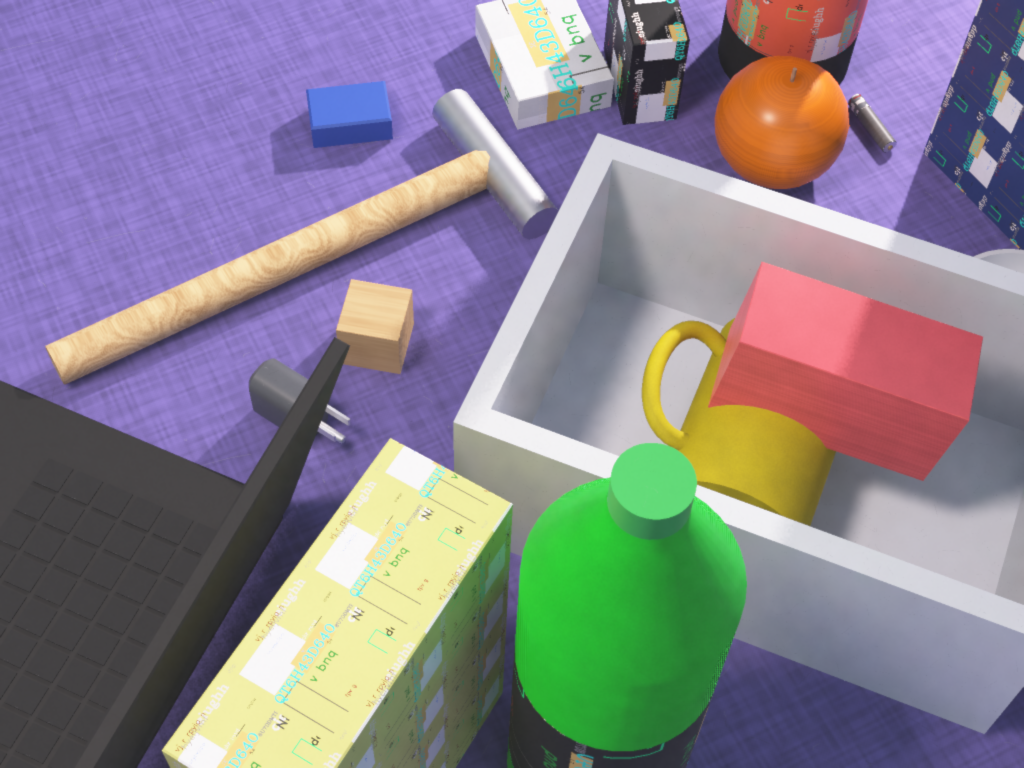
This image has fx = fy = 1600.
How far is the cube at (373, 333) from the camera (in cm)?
93.3
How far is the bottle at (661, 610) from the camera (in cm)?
60.3
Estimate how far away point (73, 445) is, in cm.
89.5
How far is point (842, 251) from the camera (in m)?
0.860
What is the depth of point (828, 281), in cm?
88.5
